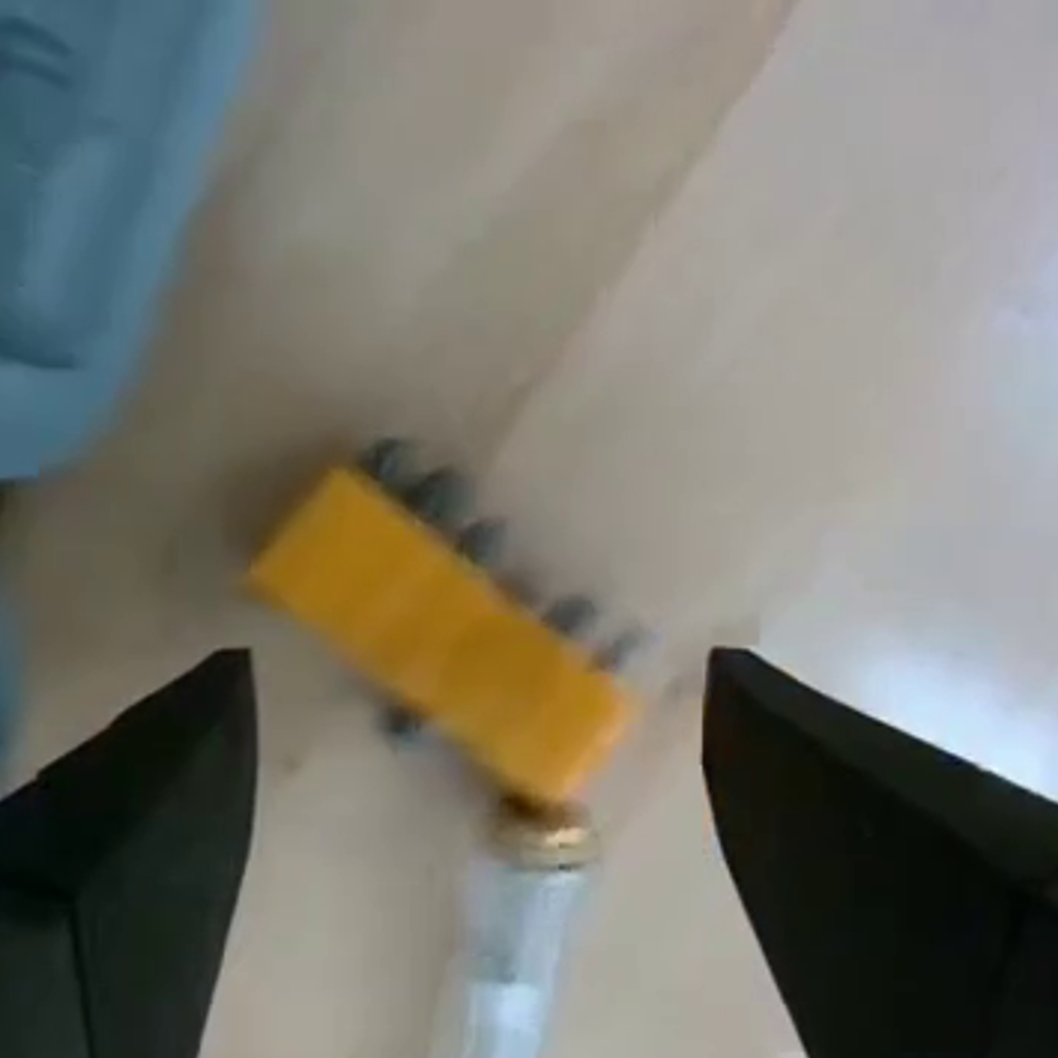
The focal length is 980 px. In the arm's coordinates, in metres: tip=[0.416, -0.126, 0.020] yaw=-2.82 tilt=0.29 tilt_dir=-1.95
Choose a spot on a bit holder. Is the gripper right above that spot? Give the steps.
Bit holder: pixel (443, 635)
Spot straight below the gripper: (479, 669)
Gap right in the picture ≈ -0.004 m
Gap up in the picture ≈ 0.004 m
Picture right, in the arm's axes = (cos(yaw), sin(yaw)) = (cos(-2.82), sin(-2.82)) = (-0.949, -0.316)
Picture up, in the arm's axes = (-sin(yaw), cos(yaw)) = (0.316, -0.949)
Move = gap right · picture right + gap up · picture up = -0.004 · (-0.949, -0.316) + 0.004 · (0.316, -0.949) = (0.005, -0.003) m
Goal = tip + move = (0.416, -0.126) + (0.005, -0.003) = (0.421, -0.129) m
Length of the move = √(0.005² + (-0.003)²) = 0.006 m
Lined up (within 0.02 m)? 0.006 < 0.02, so yes
